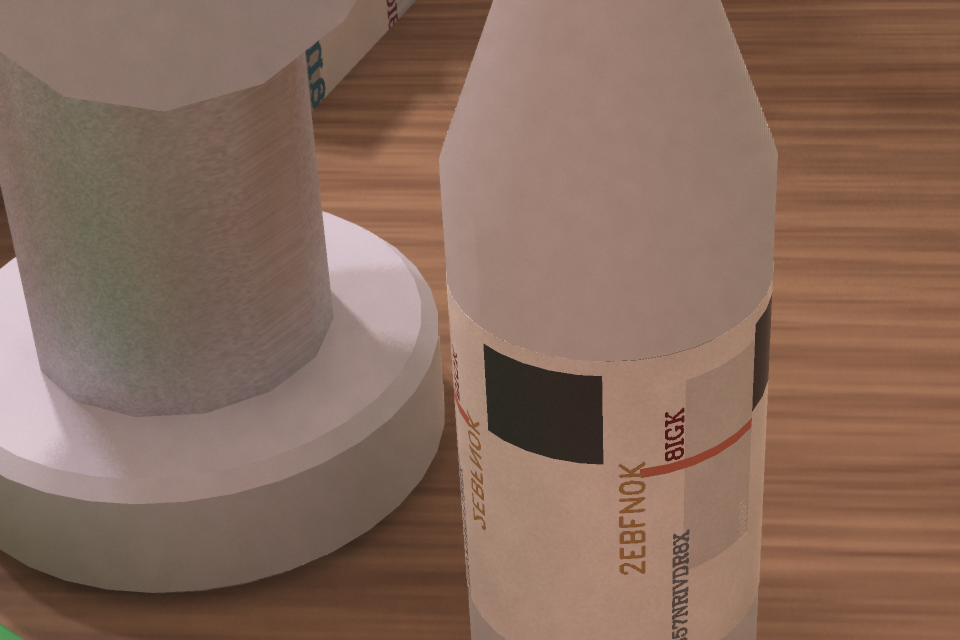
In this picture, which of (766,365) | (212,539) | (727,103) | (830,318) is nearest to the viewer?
(727,103)

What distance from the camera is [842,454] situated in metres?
0.506

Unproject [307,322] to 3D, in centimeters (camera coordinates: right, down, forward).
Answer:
(-4.1, 0.1, 48.3)

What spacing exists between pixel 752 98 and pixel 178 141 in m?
0.139

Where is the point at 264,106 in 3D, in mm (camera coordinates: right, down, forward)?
(-47, -47, 444)

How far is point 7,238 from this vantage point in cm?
60.5

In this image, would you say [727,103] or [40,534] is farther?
[40,534]

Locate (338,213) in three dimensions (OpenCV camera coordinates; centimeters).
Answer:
(-4.2, -3.2, 60.7)

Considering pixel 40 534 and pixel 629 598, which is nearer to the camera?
pixel 629 598

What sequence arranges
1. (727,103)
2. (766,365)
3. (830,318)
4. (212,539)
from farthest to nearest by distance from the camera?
(830,318) → (212,539) → (766,365) → (727,103)

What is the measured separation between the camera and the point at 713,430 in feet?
1.202

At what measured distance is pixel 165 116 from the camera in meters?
0.429

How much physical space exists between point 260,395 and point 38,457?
53 millimetres

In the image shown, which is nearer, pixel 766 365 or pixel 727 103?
pixel 727 103

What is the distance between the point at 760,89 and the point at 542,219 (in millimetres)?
332

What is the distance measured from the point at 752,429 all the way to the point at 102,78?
14.4cm

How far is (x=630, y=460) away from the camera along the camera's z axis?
363 mm

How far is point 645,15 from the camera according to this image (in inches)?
12.89

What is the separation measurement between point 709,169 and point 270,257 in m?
0.152

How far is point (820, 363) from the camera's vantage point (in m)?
0.537

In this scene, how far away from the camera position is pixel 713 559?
0.385 m

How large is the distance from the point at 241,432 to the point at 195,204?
5.7 centimetres

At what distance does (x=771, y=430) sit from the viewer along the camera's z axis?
51.5 cm
